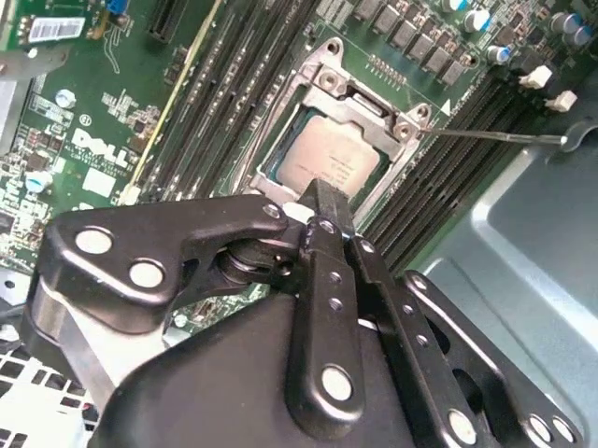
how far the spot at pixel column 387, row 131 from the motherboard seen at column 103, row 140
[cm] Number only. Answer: 14.3
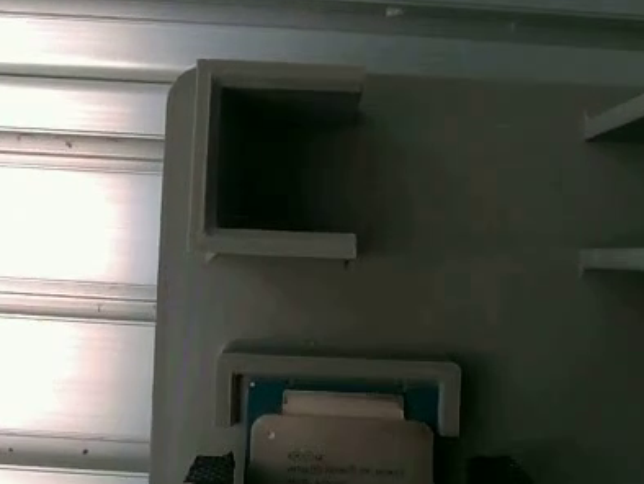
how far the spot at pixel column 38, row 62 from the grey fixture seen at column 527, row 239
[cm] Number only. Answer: 13.6
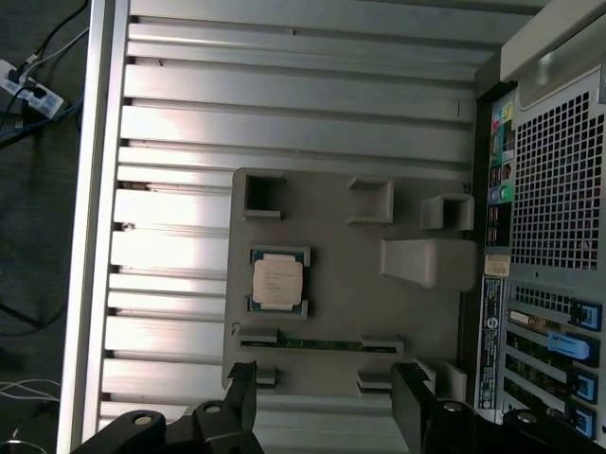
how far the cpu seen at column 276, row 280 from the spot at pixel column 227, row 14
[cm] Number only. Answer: 25.6
